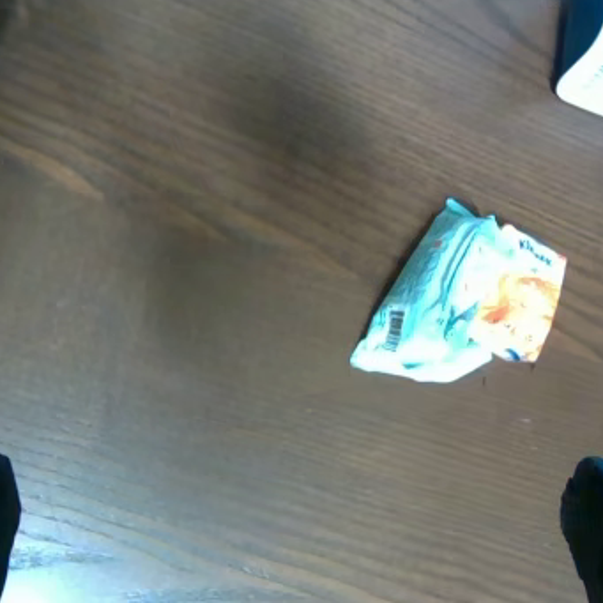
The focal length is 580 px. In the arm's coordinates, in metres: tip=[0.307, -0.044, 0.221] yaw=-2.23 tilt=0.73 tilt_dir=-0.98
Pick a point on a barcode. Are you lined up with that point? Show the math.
Barcode: pixel (391, 345)
Where the gripper would land if lowered vertically: (169, 439)
Error right in the picture ≈ 0.123 m
Error up in the picture ≈ 0.054 m
Picture right, in the arm's axes = (cos(yaw), sin(yaw)) = (cos(-2.23), sin(-2.23)) = (-0.612, -0.790)
Picture up, in the arm's axes = (-sin(yaw), cos(yaw)) = (0.790, -0.612)
Move = error right × picture right + error up × picture up = 0.123 × (-0.612, -0.790) + 0.054 × (0.790, -0.612) = (-0.033, -0.130) m
New position = tip + move = (0.307, -0.044) + (-0.033, -0.130) = (0.274, -0.174) m
Length of the move = √((-0.033)² + (-0.130)²) = 0.134 m
Lined up (within 0.02 m)? 0.134 ≥ 0.02, so no
